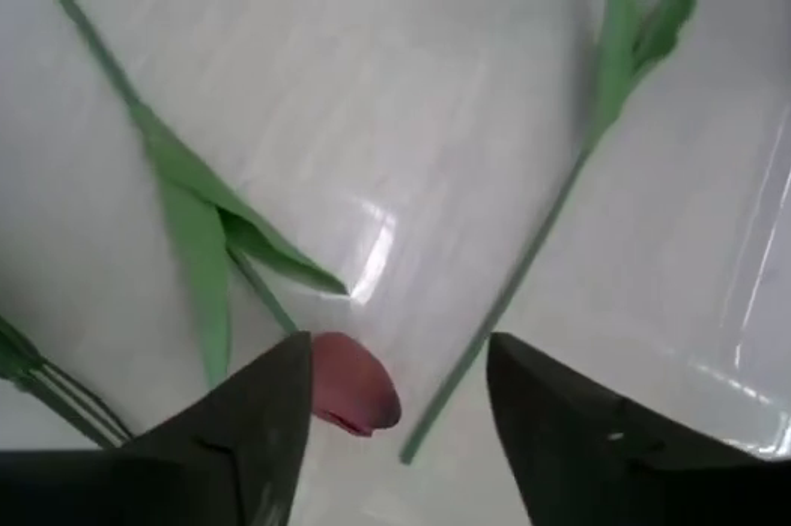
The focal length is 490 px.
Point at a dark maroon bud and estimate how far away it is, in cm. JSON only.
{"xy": [354, 385], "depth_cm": 18.2}
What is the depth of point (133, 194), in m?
0.188
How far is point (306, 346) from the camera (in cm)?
9.7
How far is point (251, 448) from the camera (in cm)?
6.3
